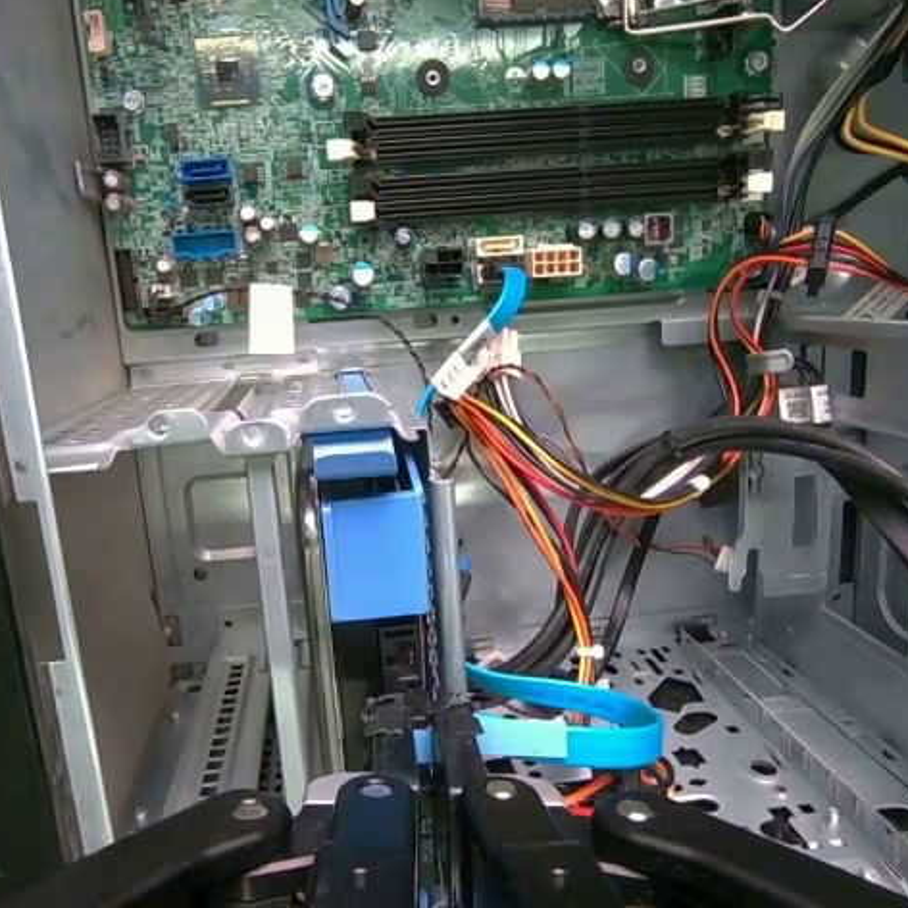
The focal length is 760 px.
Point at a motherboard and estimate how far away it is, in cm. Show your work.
Position in the image: (372, 147)
Opposite edges: (95, 156), (766, 156)
Apparent size = 766 − 95 = 671 px
Actual size ≈ 24.1 cm
Depth = focal length × actual size / apparent size = 760 × 24.1 / 671 = 27.3 cm
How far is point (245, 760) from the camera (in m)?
0.242
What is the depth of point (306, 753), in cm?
17.3
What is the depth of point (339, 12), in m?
0.267
